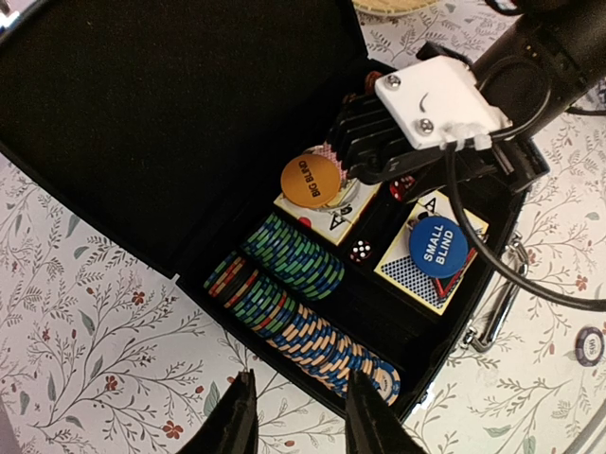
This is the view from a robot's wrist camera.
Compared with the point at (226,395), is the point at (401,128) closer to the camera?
No.
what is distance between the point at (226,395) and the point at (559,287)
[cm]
31.7 centimetres.
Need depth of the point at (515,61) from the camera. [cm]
12.5 centimetres.
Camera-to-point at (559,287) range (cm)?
24.0 centimetres.
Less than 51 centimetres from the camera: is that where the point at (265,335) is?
Yes.
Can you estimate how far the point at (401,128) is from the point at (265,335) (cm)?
16.9 centimetres.
